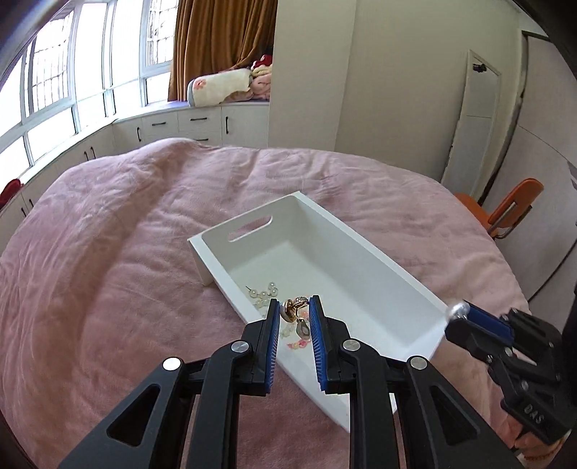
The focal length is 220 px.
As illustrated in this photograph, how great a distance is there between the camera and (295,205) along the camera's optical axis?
34.2cm

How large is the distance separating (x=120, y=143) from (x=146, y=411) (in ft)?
7.049

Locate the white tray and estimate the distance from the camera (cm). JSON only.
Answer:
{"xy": [364, 253], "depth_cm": 27.3}

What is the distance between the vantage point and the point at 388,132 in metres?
1.093

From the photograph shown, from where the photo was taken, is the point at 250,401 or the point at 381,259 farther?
the point at 381,259

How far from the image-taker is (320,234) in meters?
0.326

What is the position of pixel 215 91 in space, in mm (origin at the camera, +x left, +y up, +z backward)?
(501, 1045, -1134)

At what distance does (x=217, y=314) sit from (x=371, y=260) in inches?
8.63

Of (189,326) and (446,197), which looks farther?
(446,197)

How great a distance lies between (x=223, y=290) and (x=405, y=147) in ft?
4.610

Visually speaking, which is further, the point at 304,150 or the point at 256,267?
the point at 304,150

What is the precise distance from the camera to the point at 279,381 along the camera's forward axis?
0.768ft

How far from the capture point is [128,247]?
32.4cm

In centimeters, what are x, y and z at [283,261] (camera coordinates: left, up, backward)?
(1.2, -2.1, -37.1)

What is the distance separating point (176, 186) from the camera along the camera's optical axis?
1.544ft

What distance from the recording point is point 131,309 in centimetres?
24.6

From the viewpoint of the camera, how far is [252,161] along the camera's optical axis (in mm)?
633

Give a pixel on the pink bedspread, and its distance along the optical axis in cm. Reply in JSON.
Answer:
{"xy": [126, 235], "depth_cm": 34.2}

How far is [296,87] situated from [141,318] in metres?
1.166
